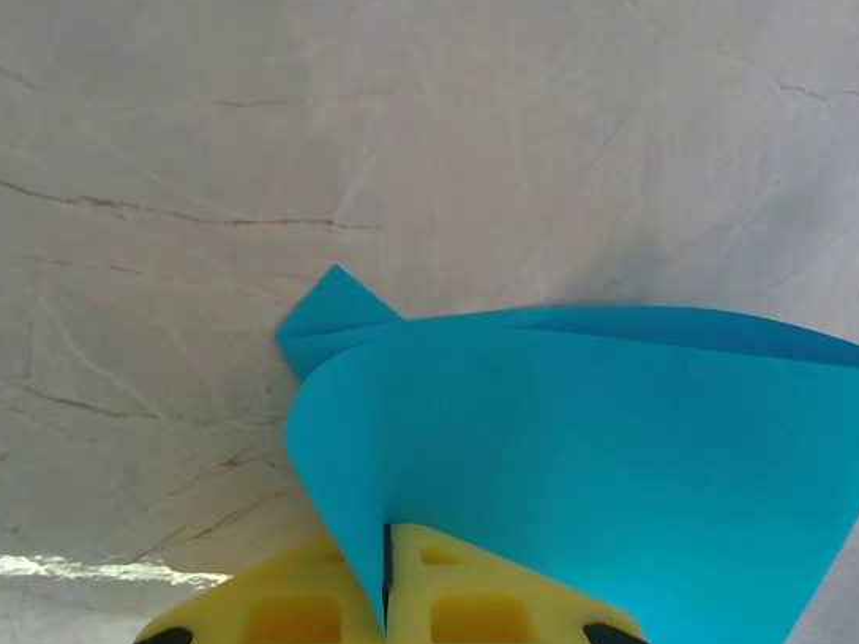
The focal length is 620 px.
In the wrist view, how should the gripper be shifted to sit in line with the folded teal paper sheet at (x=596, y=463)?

right 0.031 m and up 0.015 m

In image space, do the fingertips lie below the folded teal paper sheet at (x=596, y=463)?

yes

